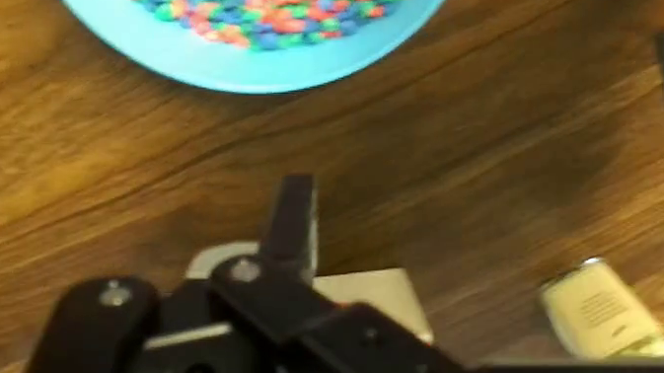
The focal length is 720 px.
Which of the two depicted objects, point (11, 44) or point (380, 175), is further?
point (380, 175)

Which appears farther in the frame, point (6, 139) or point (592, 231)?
point (592, 231)

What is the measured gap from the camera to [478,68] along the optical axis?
0.371 m

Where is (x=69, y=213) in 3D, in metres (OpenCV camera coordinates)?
(-0.132, 0.013, 0.376)

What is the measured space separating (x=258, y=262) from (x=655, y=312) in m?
0.418

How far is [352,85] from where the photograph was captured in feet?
1.200

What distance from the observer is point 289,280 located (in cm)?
11.5

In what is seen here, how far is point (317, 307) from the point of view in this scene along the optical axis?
107mm

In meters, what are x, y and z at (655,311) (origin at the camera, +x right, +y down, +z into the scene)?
(0.210, 0.081, 0.467)

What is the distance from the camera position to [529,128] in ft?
1.284

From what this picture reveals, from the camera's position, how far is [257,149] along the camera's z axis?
0.375 m

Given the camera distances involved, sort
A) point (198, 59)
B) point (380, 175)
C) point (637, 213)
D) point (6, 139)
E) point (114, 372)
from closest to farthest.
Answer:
point (114, 372) → point (198, 59) → point (6, 139) → point (380, 175) → point (637, 213)

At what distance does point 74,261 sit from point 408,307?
0.578 ft

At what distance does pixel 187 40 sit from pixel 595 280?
27.1cm

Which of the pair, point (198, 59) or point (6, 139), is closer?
point (198, 59)

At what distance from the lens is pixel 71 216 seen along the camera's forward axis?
37.7cm

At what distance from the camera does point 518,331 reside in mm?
455

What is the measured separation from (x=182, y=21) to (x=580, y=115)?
0.725ft

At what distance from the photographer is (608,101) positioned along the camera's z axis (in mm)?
391

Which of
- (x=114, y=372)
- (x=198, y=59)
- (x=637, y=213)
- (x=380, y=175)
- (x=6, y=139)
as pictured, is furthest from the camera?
(x=637, y=213)

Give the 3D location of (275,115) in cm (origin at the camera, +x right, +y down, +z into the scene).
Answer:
(-2.8, -3.6, 36.8)

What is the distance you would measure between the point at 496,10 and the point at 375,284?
0.535 feet

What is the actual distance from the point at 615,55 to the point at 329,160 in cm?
16.4
